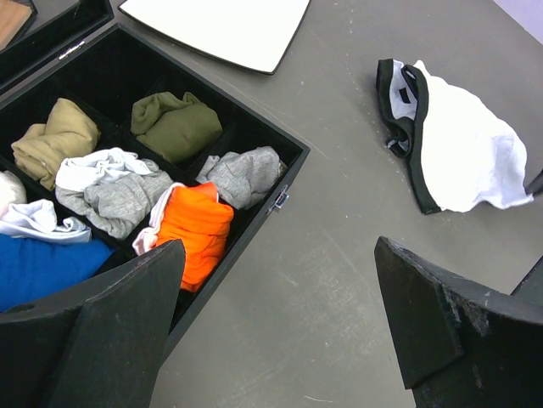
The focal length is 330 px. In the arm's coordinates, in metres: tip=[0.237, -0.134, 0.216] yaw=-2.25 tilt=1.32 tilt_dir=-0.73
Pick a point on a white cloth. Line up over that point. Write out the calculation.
White cloth: at (32, 220)
Spot straight below the gripper: (243, 309)
Offset right in the image ≈ -0.172 m
Offset up in the image ≈ 0.050 m
Image right, in the arm's axes = (cos(yaw), sin(yaw)) = (cos(-2.25), sin(-2.25)) = (-0.628, -0.778)
Image up, in the arm's axes = (-sin(yaw), cos(yaw)) = (0.778, -0.628)
Move = offset right × image right + offset up × image up = -0.172 × (-0.628, -0.778) + 0.050 × (0.778, -0.628) = (0.147, 0.102) m
Target = tip + move = (0.237, -0.134) + (0.147, 0.102) = (0.384, -0.032) m
Length of the move = √(0.147² + 0.102²) = 0.179 m
Lined up before the move (within 0.02 m)? 0.179 ≥ 0.02, so no
